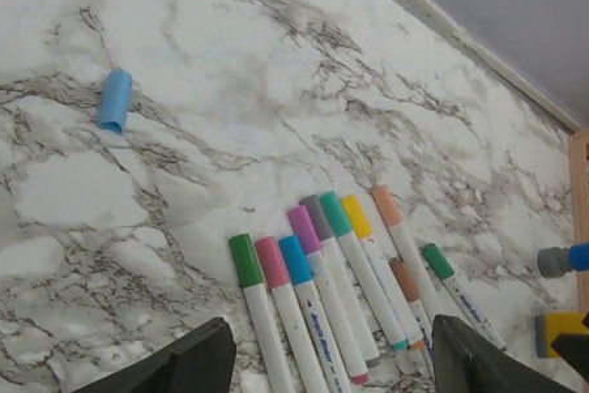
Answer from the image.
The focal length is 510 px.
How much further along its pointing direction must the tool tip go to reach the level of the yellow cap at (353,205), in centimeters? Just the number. 17.7
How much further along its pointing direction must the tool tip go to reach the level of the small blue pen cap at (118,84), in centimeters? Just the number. 15.6
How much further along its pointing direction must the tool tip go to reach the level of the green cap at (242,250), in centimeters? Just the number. 11.3
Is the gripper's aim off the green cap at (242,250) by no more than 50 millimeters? no
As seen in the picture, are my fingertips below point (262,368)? no
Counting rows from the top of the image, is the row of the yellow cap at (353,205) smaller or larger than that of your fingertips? smaller
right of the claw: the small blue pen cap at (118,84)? no
